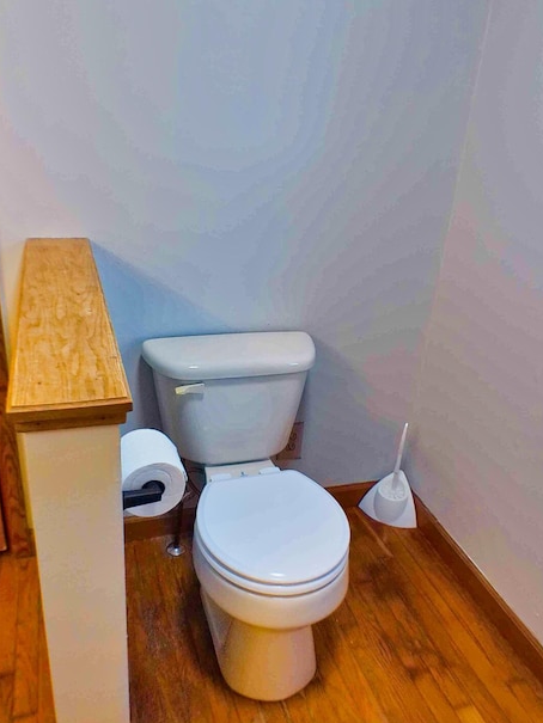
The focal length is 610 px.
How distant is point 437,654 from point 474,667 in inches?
3.7

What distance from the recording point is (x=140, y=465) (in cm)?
116

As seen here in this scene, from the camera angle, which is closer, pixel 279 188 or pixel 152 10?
pixel 152 10

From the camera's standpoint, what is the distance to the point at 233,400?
5.20 ft

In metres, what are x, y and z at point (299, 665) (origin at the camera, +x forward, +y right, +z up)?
(1.42, 0.07, -0.71)

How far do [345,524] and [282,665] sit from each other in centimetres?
35

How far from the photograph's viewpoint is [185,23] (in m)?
1.37

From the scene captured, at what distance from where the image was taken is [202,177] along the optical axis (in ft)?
4.99

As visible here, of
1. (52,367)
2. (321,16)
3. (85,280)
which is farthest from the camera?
(321,16)

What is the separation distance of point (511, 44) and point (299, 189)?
0.60 metres

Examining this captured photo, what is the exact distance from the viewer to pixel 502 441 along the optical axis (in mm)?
1632

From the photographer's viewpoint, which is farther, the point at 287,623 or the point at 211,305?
the point at 211,305

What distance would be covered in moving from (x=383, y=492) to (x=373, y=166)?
103 cm

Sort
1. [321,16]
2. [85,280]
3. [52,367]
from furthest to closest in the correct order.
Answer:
[321,16]
[85,280]
[52,367]

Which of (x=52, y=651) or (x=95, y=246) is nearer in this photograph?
(x=52, y=651)

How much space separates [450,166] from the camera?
1.72 metres

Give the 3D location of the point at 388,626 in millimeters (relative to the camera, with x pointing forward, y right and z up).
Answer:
(1667, 318, -727)

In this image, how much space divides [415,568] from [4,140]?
1.61m

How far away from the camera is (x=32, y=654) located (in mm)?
1485

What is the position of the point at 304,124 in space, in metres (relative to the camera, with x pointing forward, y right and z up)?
(1.54, 0.08, 0.59)

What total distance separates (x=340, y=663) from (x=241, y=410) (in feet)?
2.27

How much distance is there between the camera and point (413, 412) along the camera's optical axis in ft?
6.64

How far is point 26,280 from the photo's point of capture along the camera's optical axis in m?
1.20
